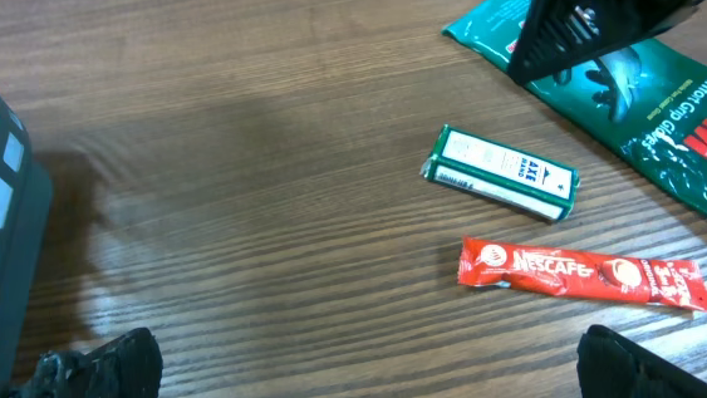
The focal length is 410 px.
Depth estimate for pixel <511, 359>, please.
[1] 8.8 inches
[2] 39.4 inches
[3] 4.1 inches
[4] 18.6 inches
1
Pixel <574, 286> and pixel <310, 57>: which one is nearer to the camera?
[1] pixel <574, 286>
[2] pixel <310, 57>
1
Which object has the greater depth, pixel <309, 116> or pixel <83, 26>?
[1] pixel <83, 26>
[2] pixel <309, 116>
1
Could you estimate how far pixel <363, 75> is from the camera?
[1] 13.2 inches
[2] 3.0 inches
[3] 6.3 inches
1
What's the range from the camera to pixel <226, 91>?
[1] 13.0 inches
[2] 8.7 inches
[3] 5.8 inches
1
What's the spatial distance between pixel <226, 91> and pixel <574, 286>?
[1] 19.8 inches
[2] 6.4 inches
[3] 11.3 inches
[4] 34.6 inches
3
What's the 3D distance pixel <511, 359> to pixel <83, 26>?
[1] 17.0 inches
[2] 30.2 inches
1
